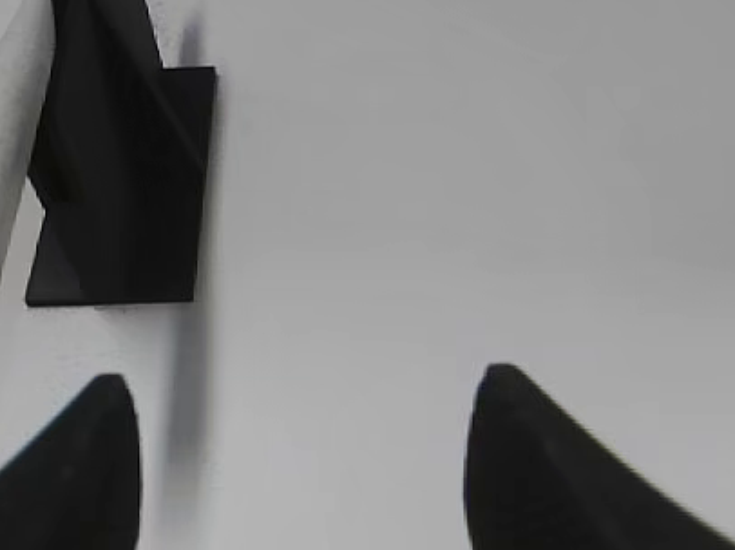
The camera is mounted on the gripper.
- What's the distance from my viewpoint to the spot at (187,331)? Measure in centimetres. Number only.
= 39.2
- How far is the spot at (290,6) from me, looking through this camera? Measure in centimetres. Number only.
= 51.8
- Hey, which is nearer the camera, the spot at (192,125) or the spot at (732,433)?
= spot at (732,433)
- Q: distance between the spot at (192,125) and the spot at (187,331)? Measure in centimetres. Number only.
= 12.4
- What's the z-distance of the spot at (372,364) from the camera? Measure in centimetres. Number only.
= 38.1
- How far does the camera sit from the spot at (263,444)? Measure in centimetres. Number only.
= 36.1
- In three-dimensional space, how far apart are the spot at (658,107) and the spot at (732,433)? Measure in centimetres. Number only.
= 17.9
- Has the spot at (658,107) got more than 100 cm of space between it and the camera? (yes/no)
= No.
